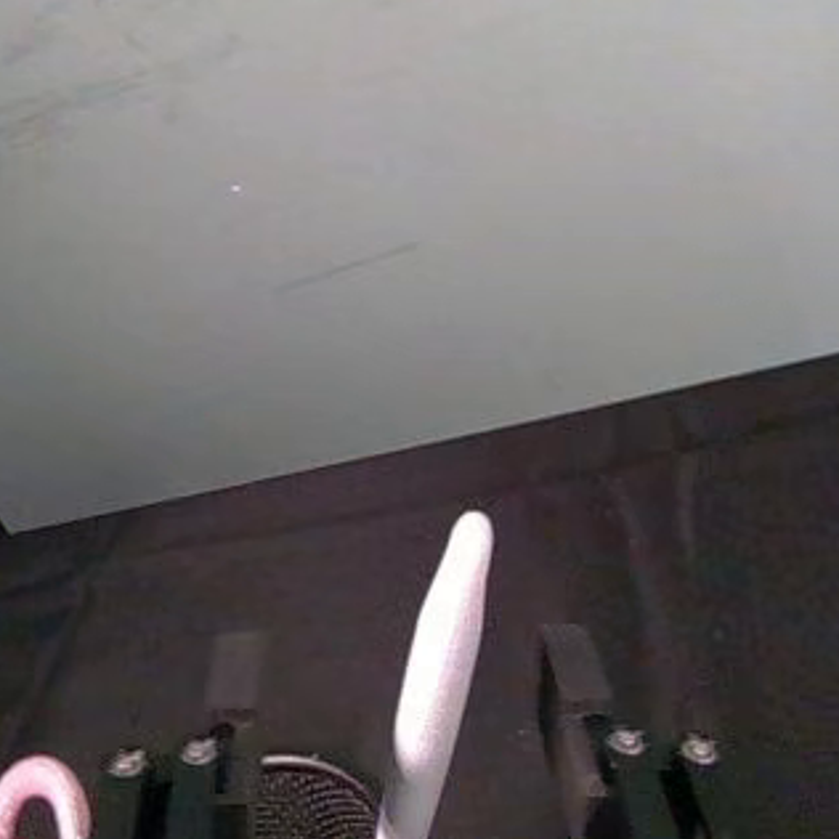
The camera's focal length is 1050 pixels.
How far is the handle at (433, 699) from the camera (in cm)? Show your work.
True size ≈ 1.1 cm
Edges: (399, 692), (466, 706)
Size in the image = √((466 - 399)² + (706 - 692)²) = 68 px
Distance from the camera = focal length · true size / size in the image = 1050 · 1.1 / 68 = 17.0 cm
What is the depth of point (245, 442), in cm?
91.5
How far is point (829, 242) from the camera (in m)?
0.71
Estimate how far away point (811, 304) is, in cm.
73.8
